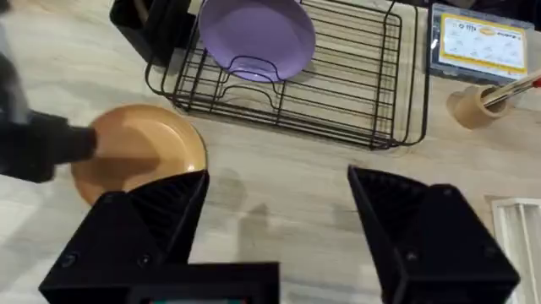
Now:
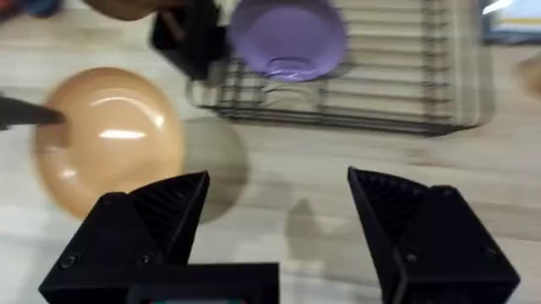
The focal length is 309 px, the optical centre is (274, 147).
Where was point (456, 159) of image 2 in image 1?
[395, 172]
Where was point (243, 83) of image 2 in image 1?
[204, 75]
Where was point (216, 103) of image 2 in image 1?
[174, 91]
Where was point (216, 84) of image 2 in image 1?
[176, 73]
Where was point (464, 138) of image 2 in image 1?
[402, 154]
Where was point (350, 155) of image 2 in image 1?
[300, 160]
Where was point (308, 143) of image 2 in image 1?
[263, 143]
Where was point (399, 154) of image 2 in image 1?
[346, 162]
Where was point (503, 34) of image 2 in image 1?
[442, 67]
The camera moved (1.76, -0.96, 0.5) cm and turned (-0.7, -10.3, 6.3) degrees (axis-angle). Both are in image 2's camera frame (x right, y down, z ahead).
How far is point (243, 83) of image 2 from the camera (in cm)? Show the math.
Match in image 1: (204, 75)
Lens distortion: small
Without the rotation = (204, 75) rotated by (0.7, 10.3, -6.3) degrees = (253, 78)
Parallax in x = 253 − 243 = 10 px
Pixels from centre = 253 − 274 = -21 px
Depth = (focal length × move right − pixels from centre × move ahead) ÷ parallax = (309 × 1.76 − (-21) × 0.5) ÷ 10 = (543.84 − (-10.5)) ÷ 10 = 554.34 ÷ 10 = 55.4 cm
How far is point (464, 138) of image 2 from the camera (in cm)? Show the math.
Match in image 1: (402, 154)
Lens distortion: small
Without the rotation = (402, 154) rotated by (0.7, 10.3, -6.3) degrees = (473, 132)
Parallax in x = 473 − 464 = 9 px, too small to triangulate
Depth by eye ≈ 46.8 cm
